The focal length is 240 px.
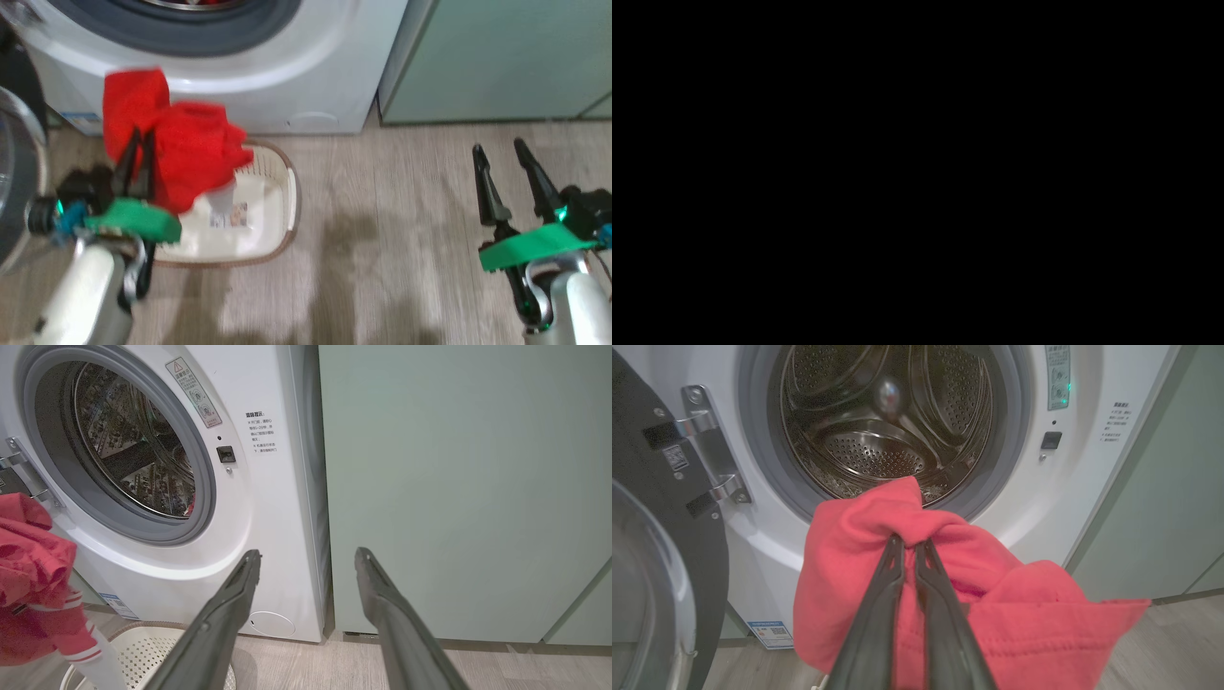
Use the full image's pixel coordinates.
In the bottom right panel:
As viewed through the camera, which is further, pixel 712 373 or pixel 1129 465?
pixel 1129 465

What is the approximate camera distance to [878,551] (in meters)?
0.108

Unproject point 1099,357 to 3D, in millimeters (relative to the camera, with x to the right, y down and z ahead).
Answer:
(185, -156, 228)

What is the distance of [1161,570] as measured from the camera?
0.489m

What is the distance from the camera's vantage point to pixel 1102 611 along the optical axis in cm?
8.8

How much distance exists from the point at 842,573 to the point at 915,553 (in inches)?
1.40

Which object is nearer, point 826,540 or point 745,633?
point 826,540

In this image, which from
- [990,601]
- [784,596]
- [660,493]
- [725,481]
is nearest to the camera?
[990,601]

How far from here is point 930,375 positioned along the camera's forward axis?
0.531 meters

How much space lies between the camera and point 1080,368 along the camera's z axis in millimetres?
243

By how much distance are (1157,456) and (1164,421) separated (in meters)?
0.053

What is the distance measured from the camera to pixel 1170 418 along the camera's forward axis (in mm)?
280

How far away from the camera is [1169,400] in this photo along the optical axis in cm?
26.6

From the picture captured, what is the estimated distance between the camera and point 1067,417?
0.908ft

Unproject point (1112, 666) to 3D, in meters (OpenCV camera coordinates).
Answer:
(0.449, 0.358, 0.512)

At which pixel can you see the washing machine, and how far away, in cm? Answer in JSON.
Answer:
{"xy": [1090, 503], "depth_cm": 33.9}

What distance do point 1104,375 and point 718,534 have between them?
0.459 metres

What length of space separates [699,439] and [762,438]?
0.190 feet
